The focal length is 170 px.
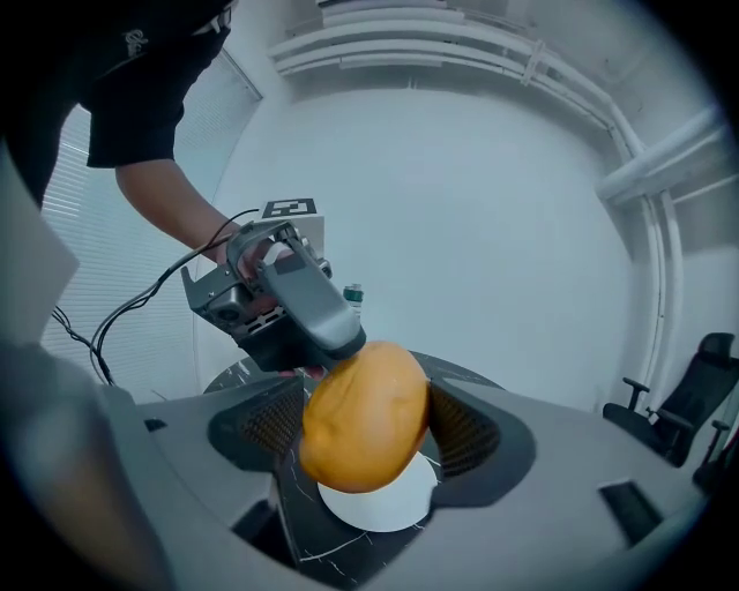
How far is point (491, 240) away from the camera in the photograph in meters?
0.839

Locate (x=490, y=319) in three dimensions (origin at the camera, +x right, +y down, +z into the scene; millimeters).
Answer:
(660, 143, 834)

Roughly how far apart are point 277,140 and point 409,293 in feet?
5.283

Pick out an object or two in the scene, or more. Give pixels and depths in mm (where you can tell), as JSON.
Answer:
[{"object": "plate", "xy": [377, 506]}, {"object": "food", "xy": [364, 419], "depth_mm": 62}]

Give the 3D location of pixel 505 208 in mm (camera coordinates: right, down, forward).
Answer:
(810, -503, 822)

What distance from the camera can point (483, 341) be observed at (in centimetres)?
83.7

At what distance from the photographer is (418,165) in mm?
915

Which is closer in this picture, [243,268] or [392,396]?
[392,396]

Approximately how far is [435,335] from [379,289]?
39.4cm

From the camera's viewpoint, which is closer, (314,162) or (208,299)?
(208,299)

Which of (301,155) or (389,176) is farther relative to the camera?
(301,155)

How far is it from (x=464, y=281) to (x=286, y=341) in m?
0.930

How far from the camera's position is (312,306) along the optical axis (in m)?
0.088

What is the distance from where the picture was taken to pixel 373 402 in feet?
0.216

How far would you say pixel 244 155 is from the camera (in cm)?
91.4

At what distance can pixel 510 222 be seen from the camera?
81.6cm

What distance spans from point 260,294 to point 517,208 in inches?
51.44

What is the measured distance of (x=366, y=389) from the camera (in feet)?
0.227
